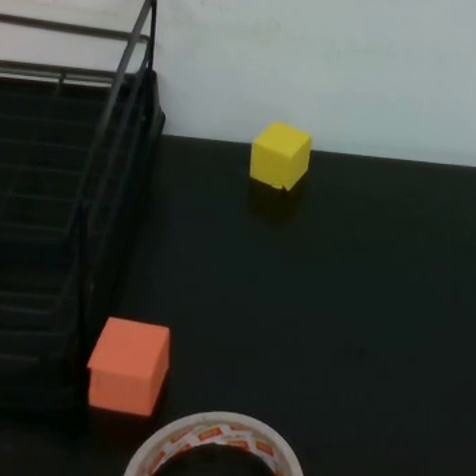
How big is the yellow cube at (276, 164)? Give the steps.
Real size ≈ 5.1 cm
Endpoints: (268, 185), (292, 127)
Size in pixels = √((292 − 268)² + (185 − 127)²) = 63 px
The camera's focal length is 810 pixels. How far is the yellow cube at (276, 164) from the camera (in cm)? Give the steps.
Distance = focal length × real size / size in pixels = 810 × 5.1 / 63 = 65.6 cm
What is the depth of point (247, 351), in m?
0.521
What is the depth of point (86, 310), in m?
0.480
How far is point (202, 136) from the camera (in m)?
0.727
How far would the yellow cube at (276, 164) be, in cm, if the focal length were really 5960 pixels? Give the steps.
Distance = focal length × real size / size in pixels = 5960 × 5.1 / 63 = 482.5 cm
